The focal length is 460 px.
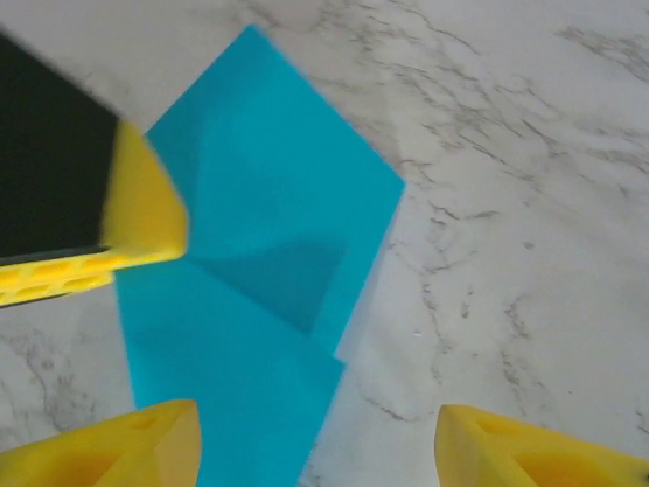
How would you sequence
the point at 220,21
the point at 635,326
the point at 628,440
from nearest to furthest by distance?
the point at 628,440, the point at 635,326, the point at 220,21

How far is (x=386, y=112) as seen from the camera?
0.805 feet

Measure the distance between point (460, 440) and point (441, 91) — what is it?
0.211 meters

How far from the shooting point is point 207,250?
149 mm

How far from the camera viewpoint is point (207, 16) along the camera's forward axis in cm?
30.0

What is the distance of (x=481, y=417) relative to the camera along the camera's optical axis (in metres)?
0.083

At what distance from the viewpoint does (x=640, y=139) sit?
0.225m

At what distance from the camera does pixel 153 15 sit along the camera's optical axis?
305 millimetres

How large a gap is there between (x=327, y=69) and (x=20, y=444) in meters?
0.233

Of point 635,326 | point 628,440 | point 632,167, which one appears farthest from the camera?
point 632,167

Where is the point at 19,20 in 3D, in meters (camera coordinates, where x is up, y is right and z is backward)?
(0.155, -0.212, -0.314)

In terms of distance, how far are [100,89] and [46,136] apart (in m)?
0.197

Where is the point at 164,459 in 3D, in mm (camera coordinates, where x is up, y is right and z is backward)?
(-35, -26, -74)

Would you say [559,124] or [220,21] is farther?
[220,21]

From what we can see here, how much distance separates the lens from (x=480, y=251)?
0.200 meters

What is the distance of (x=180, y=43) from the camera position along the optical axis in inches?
11.33

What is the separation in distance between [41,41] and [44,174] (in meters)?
0.266

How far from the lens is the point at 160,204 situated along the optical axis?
0.124 meters

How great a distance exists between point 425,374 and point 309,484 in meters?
0.058

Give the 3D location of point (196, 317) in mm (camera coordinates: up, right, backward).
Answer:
(-22, -39, -138)

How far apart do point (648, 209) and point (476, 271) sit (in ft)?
0.277

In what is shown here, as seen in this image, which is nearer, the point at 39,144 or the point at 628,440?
the point at 39,144

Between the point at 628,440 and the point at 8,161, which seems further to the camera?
the point at 628,440
